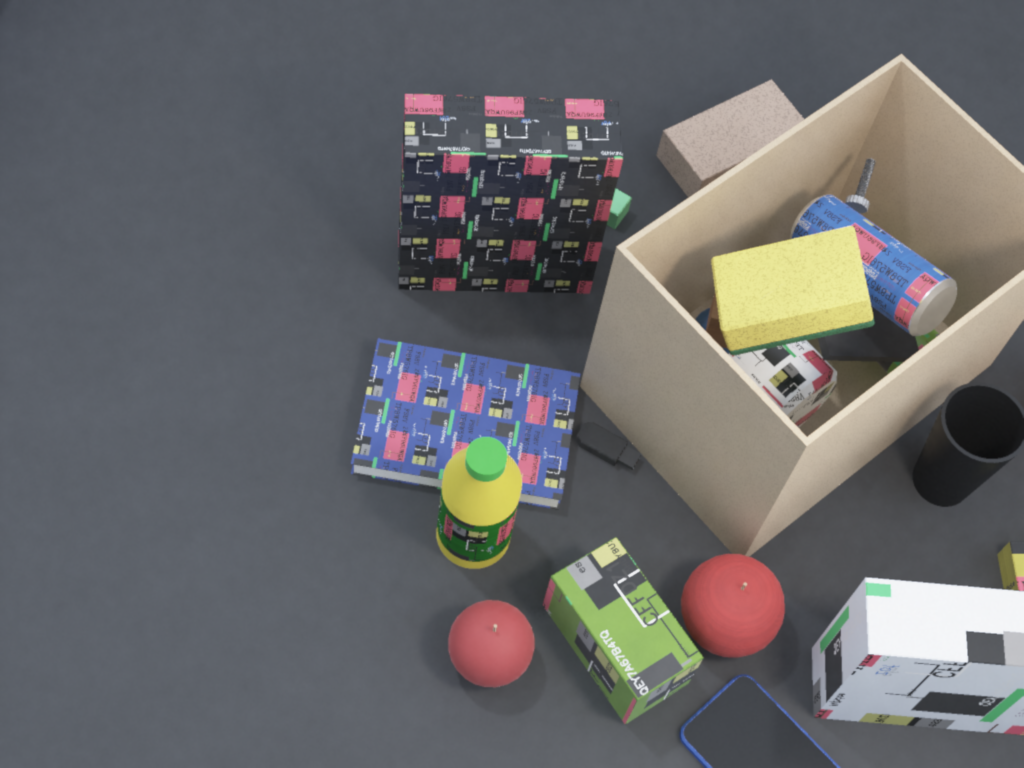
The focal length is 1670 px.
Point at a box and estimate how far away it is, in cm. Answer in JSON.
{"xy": [725, 136], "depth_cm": 148.9}
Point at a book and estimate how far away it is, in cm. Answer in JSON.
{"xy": [461, 408], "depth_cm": 136.4}
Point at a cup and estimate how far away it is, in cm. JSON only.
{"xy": [978, 432], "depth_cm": 135.8}
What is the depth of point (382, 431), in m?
1.348
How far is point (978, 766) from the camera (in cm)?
128.3
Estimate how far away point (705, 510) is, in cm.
134.2
